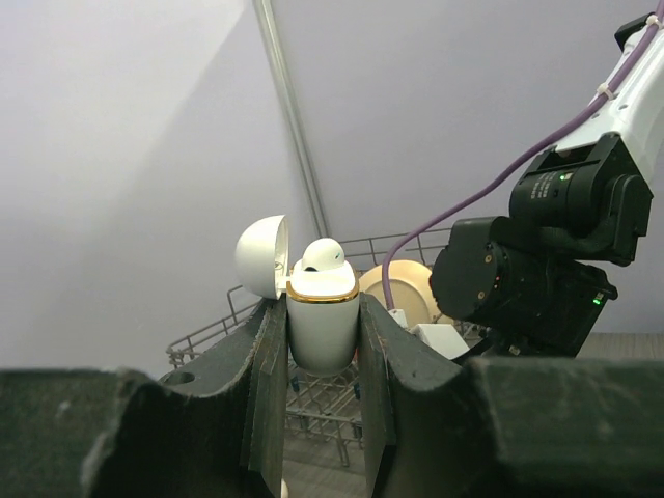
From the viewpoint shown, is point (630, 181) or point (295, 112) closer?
point (630, 181)

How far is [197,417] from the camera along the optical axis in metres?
0.047

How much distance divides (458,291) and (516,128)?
62.1cm

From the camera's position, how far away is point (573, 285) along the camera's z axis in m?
0.270

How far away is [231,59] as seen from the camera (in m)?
0.923

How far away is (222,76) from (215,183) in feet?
0.809

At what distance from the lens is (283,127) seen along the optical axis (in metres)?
1.034

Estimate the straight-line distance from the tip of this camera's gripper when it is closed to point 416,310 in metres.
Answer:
0.539

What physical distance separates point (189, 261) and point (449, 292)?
64.6 cm

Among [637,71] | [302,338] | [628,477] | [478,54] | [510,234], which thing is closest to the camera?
[628,477]

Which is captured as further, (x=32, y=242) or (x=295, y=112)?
(x=295, y=112)

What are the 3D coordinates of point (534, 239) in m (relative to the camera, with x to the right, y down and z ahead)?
(0.132, -0.008, 0.265)

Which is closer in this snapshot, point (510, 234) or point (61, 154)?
point (510, 234)

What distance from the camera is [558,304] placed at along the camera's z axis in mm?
269

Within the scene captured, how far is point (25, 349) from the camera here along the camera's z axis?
0.587 m

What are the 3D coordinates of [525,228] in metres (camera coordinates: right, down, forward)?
(0.124, -0.014, 0.262)

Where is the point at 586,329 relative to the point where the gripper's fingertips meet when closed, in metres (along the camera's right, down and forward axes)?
(0.174, 0.034, 0.122)

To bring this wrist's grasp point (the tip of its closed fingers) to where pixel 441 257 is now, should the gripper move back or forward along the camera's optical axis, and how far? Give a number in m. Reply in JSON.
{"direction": "forward", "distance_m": 0.125}

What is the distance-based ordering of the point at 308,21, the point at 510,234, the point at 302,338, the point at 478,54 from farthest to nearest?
the point at 308,21
the point at 478,54
the point at 510,234
the point at 302,338

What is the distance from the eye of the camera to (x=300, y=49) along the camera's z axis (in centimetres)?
100.3

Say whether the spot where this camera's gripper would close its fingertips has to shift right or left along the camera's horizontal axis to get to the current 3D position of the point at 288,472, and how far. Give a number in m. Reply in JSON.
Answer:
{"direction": "left", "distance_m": 0.057}

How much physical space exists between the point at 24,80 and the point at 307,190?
2.032 ft

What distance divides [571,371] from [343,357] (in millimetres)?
94

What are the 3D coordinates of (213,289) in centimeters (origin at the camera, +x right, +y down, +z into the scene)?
(-24.5, 8.0, 83.5)

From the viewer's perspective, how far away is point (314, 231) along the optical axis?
3.575 ft

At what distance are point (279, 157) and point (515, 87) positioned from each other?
1.783 ft

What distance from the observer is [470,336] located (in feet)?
2.165
